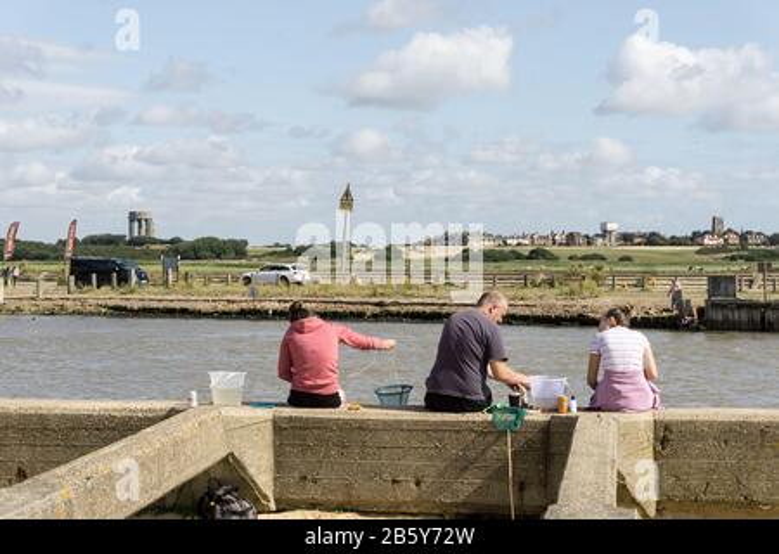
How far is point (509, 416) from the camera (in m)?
8.64
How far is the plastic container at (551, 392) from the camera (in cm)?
936.7
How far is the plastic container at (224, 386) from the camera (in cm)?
962.5
